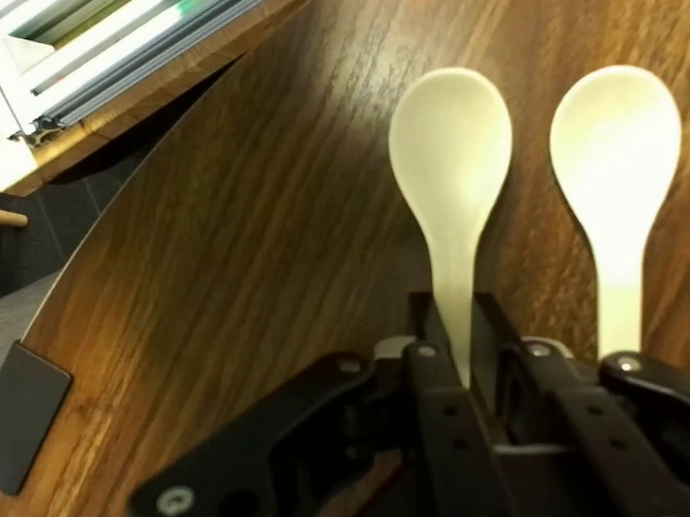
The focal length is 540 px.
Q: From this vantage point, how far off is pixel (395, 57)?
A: 18 centimeters
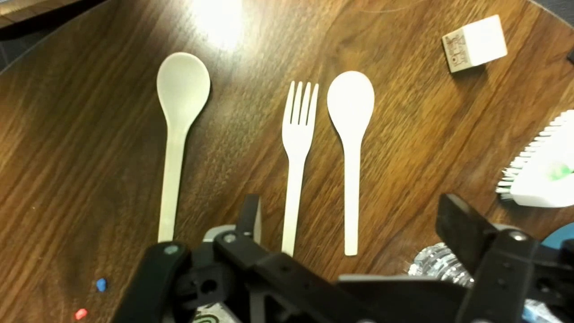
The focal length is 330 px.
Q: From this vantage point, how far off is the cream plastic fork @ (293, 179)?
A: 26 centimeters
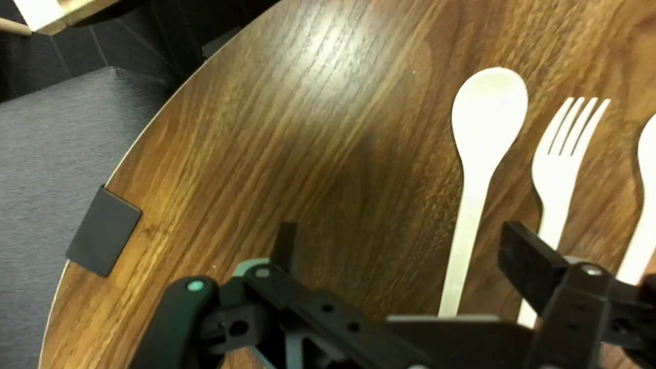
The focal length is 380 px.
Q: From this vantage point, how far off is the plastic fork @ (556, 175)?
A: 21 centimeters
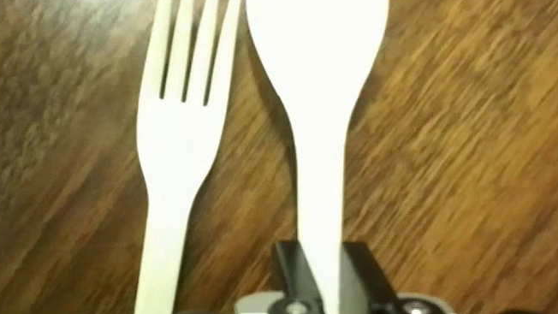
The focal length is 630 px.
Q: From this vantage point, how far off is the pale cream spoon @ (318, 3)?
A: 18 centimeters
